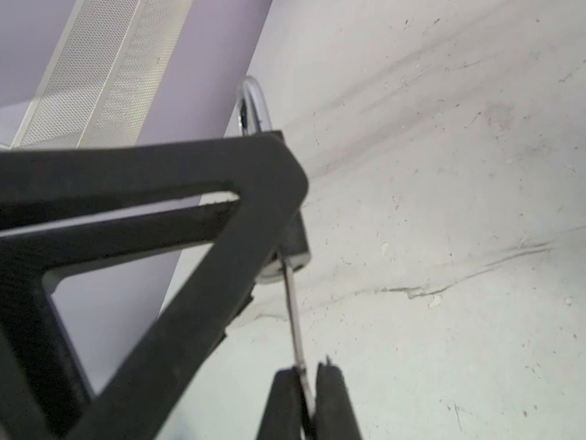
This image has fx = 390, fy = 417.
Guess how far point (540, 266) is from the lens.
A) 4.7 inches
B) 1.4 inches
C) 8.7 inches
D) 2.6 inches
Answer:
C
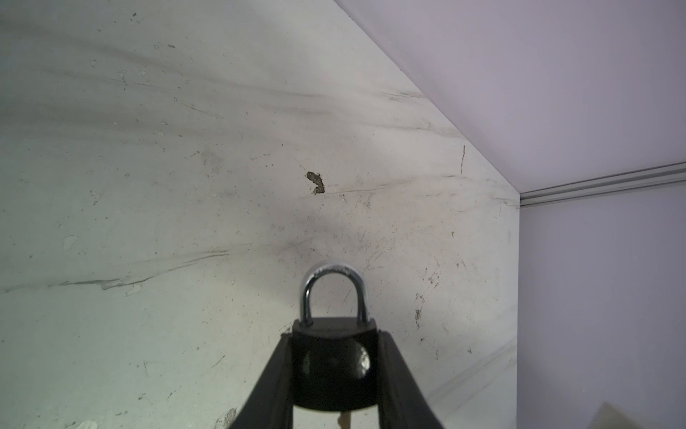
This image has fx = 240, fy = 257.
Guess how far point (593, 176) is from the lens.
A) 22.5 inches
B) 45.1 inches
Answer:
A
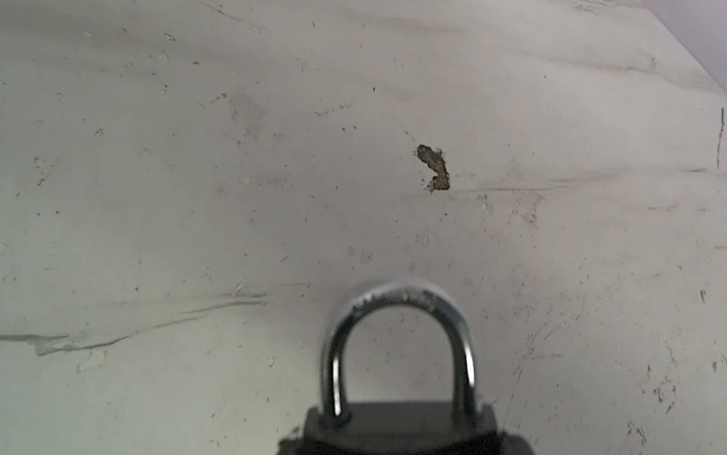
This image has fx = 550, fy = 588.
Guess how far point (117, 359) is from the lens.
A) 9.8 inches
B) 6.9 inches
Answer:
A
